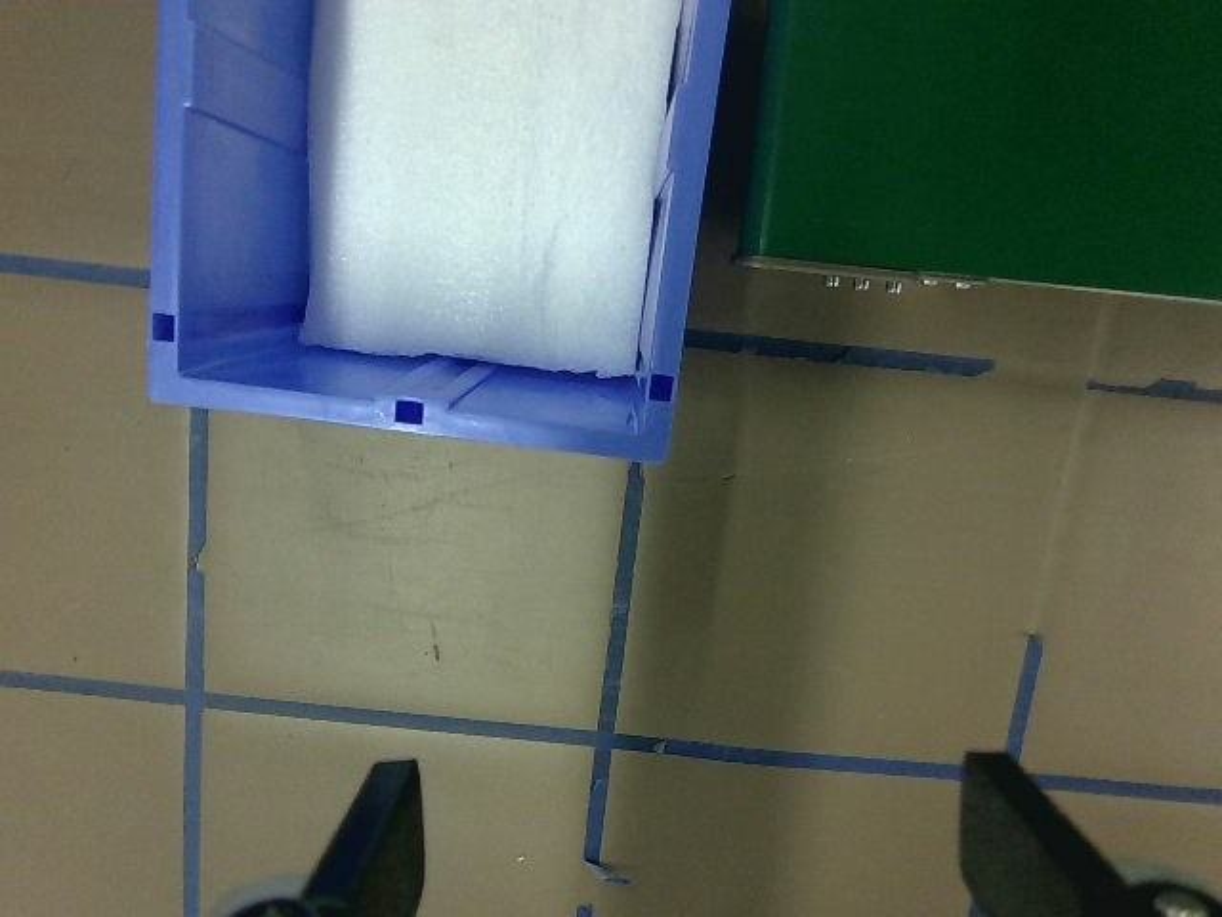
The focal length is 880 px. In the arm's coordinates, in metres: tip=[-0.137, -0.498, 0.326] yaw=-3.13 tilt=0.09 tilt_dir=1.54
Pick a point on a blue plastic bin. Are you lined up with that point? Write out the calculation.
Blue plastic bin: at (231, 211)
Where the gripper would land: (641, 449)
Error right in the image: about -0.170 m
Error up in the image: about 0.119 m
Image right, in the arm's axes = (cos(yaw), sin(yaw)) = (cos(-3.13), sin(-3.13)) = (-1.000, -0.012)
Image up, in the arm's axes = (-sin(yaw), cos(yaw)) = (0.012, -1.000)
Move = error right * image right + error up * image up = -0.170 * (-1.000, -0.012) + 0.119 * (0.012, -1.000) = (0.171, -0.117) m
New position = tip + move = (-0.137, -0.498) + (0.171, -0.117) = (0.034, -0.615) m
Length of the move = sqrt(0.171^2 + (-0.117)^2) = 0.207 m
Lined up (within 0.02 m)? 0.207 >= 0.02, so no
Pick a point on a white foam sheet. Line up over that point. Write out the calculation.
White foam sheet: at (485, 132)
Where the gripper would land: (641, 449)
Error right in the image: about -0.074 m
Error up in the image: about 0.160 m
Image right, in the arm's axes = (cos(yaw), sin(yaw)) = (cos(-3.13), sin(-3.13)) = (-1.000, -0.012)
Image up, in the arm's axes = (-sin(yaw), cos(yaw)) = (0.012, -1.000)
Move = error right * image right + error up * image up = -0.074 * (-1.000, -0.012) + 0.160 * (0.012, -1.000) = (0.076, -0.159) m
New position = tip + move = (-0.137, -0.498) + (0.076, -0.159) = (-0.061, -0.657) m
Length of the move = sqrt(0.076^2 + (-0.159)^2) = 0.176 m
Lined up before moving (within 0.02 m)? 0.176 >= 0.02, so no
